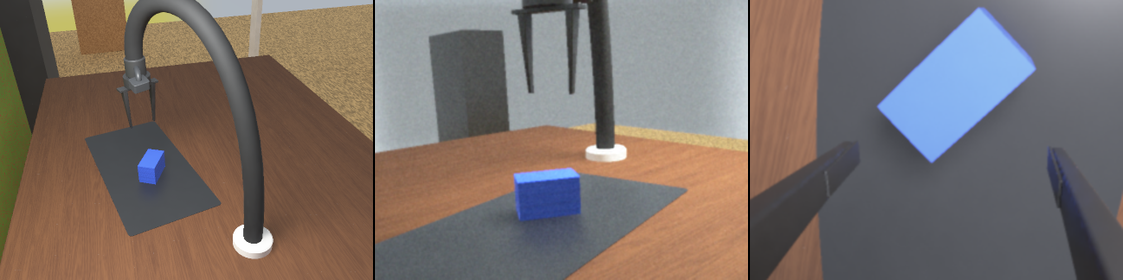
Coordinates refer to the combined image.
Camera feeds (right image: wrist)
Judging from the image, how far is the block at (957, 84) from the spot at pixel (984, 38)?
3.3 centimetres.
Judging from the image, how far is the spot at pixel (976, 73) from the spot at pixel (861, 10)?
11.4 centimetres.
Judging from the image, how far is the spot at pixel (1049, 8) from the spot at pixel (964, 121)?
10.5 centimetres.
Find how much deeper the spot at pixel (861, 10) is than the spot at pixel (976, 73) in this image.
5.6 centimetres.
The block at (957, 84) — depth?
24.5 centimetres.
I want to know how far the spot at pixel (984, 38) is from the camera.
23.3 centimetres.
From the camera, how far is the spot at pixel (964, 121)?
25.1 centimetres.
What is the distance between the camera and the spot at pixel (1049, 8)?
27.2 centimetres.
